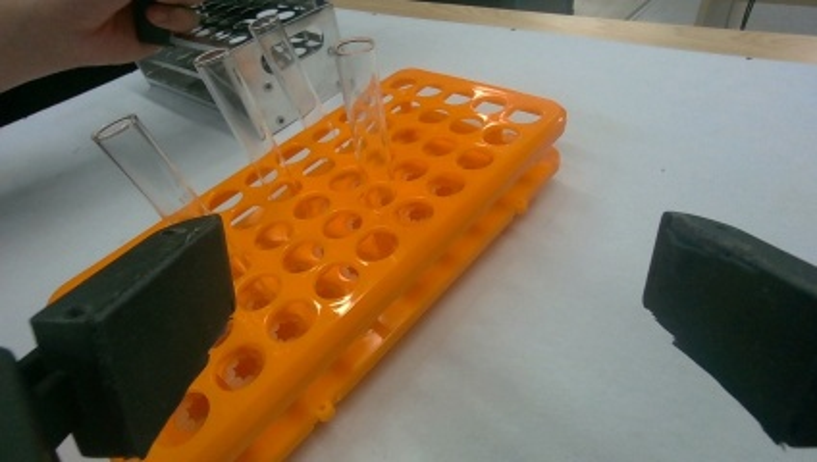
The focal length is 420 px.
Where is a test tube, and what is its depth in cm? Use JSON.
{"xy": [124, 139], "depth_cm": 13.3}
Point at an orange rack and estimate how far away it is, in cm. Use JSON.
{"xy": [353, 247], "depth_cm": 17.4}
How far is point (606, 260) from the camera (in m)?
0.207
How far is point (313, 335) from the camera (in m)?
0.146
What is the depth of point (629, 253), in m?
0.207
